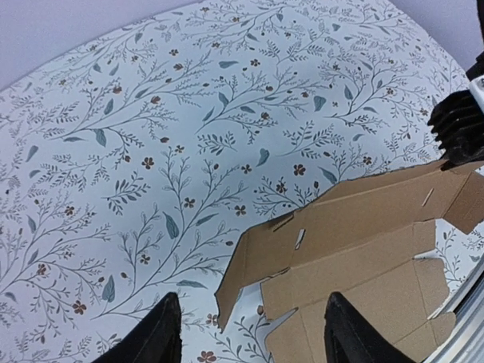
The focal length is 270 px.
**Question:** Is the plain brown corrugated cardboard box near x=352, y=243 left or right of the gripper, and by how much in inches?
**Answer:** right 4.2 inches

**Question:** how much further forward from the jaw tips to the plain brown corrugated cardboard box near x=352, y=243
Answer in inches.
**Answer:** 6.0 inches

